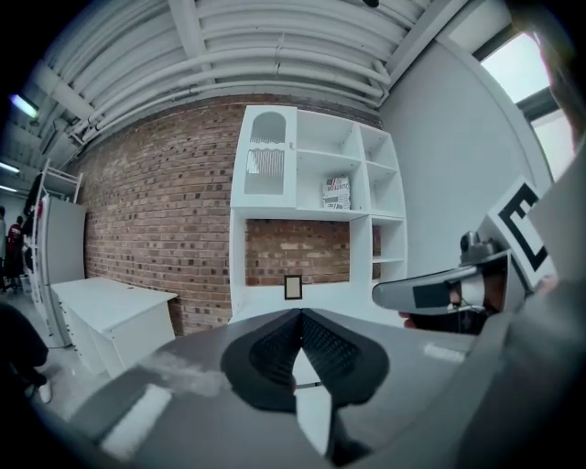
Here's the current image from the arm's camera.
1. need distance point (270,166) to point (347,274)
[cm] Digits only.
87.0
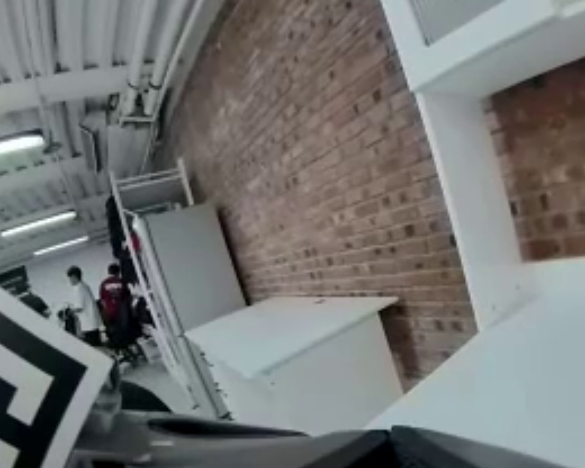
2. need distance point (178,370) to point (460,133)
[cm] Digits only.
267.7
